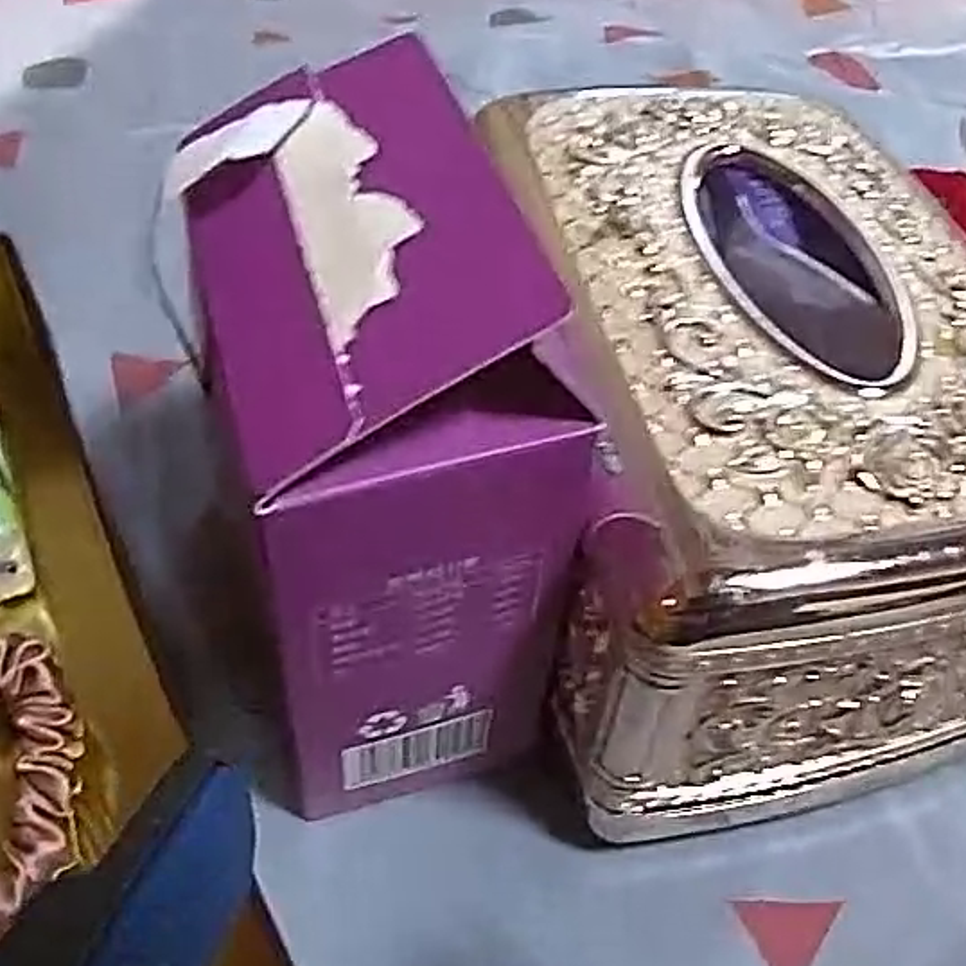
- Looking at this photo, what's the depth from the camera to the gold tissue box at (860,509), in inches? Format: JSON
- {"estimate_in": 7.9}
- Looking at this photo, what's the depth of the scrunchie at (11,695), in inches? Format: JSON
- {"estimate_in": 8.7}
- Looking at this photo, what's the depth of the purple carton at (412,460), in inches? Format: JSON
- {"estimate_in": 6.7}
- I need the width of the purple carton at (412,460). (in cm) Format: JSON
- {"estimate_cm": 5.7}
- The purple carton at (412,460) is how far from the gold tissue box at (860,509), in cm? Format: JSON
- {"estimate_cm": 8.3}
